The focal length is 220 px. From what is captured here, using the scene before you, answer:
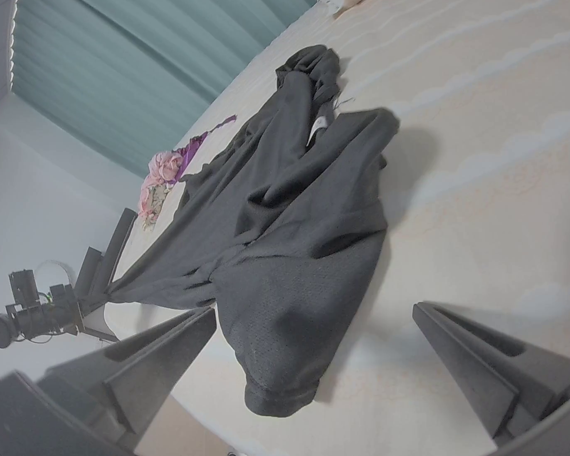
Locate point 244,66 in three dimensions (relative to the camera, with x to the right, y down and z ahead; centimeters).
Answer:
(-33.5, -120.0, 135.6)

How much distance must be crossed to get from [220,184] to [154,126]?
2.216m

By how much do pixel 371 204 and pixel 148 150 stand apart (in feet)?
9.163

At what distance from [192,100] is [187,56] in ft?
1.322

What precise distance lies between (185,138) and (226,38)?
784 mm

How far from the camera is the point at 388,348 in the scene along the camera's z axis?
0.092m

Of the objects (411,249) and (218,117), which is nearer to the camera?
(411,249)

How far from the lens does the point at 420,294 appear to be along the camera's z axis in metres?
0.091

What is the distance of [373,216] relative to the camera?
10.9cm

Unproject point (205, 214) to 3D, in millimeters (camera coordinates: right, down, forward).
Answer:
(-120, -18, 317)

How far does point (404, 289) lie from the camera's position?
9.8cm

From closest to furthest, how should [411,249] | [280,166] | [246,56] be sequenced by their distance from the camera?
[411,249] < [280,166] < [246,56]

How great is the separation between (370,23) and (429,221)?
0.368m

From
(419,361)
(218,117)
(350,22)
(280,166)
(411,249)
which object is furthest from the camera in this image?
(218,117)

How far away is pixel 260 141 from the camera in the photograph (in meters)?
0.267

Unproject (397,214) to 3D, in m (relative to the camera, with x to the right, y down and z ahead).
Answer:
(0.066, -0.007, 0.116)

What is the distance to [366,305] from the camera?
11.0 cm

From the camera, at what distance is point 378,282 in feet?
0.361

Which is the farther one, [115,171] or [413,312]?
[115,171]

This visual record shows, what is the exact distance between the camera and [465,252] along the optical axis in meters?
0.082

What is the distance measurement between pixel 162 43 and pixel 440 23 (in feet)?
6.258

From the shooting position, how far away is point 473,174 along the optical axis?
8.8cm

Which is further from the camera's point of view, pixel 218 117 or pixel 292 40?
pixel 218 117
